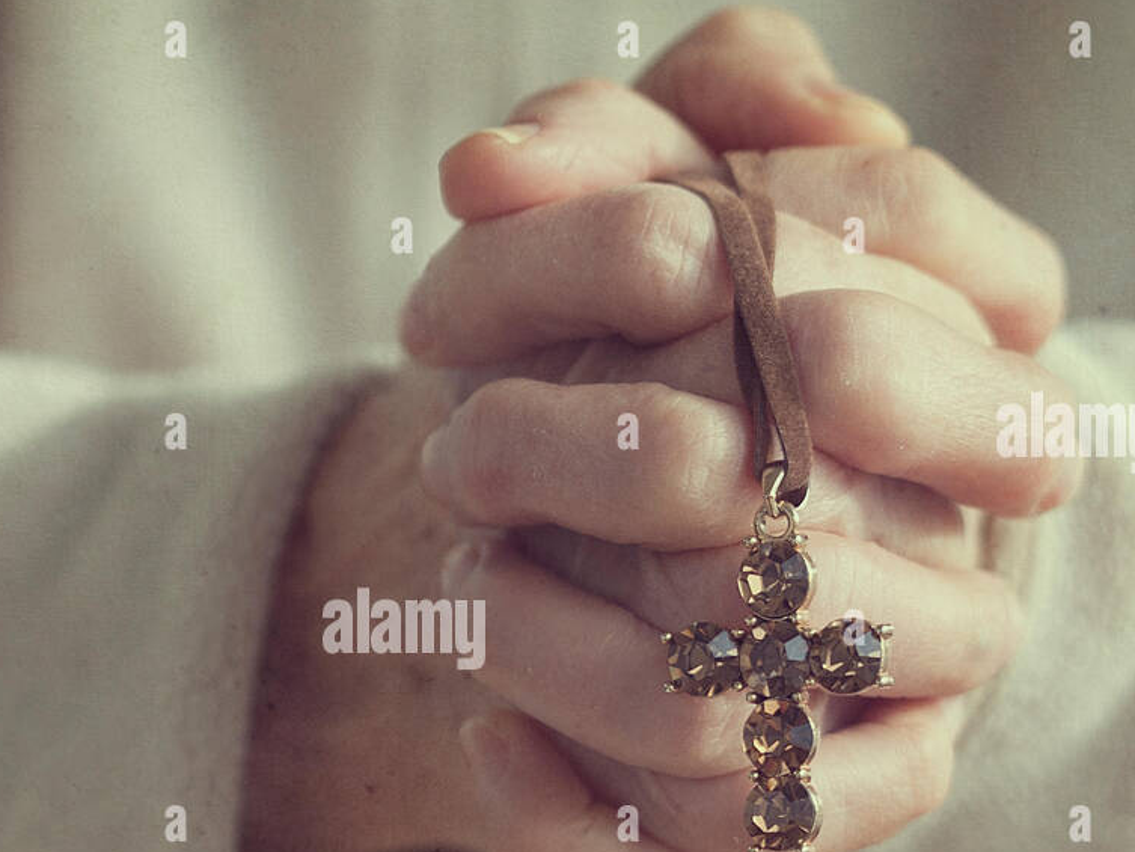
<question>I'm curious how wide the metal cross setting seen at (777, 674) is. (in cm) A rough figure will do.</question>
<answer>Approx. 3 cm.</answer>
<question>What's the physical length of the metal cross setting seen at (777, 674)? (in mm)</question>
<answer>Approx. 43 mm.</answer>
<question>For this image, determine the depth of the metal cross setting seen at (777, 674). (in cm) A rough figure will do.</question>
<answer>Approx. 21 cm.</answer>
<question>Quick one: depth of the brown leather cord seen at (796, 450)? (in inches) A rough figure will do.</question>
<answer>Approx. 8 in.</answer>
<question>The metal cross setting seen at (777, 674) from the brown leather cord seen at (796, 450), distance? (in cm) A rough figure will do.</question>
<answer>Approx. 3 cm.</answer>
